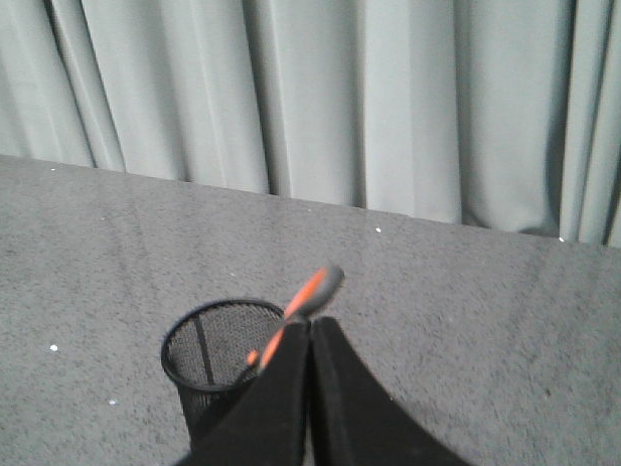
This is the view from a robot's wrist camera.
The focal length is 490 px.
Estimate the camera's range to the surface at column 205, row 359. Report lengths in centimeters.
About 38.2 cm from the camera.
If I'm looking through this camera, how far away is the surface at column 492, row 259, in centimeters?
The depth is 55.7 cm.
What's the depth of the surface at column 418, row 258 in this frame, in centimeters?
Close to 56.9 cm.
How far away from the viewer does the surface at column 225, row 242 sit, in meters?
I'd estimate 0.626 m.
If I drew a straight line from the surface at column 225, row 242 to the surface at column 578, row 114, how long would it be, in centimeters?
Roughly 42.9 cm in a straight line.
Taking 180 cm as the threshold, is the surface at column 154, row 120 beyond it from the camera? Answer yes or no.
No.
